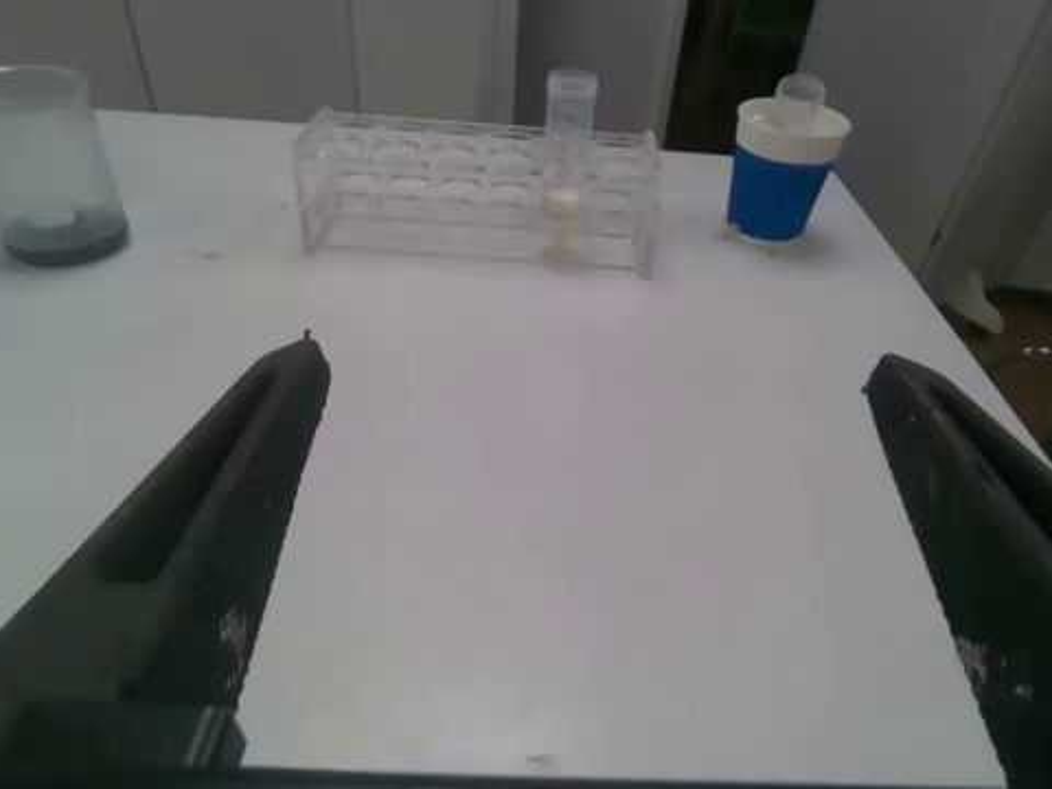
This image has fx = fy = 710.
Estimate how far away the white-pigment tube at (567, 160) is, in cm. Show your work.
Real size ≈ 12.3 cm
Opposite edges: (561, 266), (573, 71)
Size in the image = √((573 − 561)² + (266 − 71)²) = 195 px
Distance from the camera = focal length × real size ÷ size in the image = 710 × 12.3 ÷ 195 = 44.8 cm
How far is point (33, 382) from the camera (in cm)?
36.7
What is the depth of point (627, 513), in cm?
32.6
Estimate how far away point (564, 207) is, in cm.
46.8
